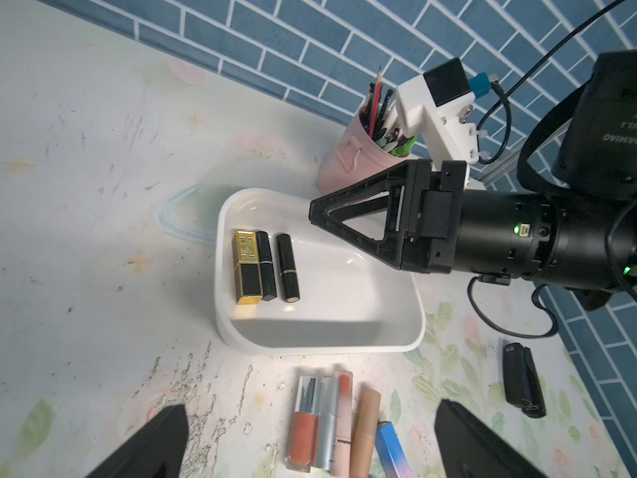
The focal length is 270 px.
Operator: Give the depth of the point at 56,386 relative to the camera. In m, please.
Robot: 0.190 meters
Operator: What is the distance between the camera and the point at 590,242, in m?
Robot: 0.146 meters
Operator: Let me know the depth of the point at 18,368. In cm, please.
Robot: 18.5 centimeters
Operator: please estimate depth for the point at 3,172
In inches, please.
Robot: 9.4 inches
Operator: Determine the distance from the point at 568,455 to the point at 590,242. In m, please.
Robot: 0.529 meters
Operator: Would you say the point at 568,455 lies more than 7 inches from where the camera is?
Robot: yes
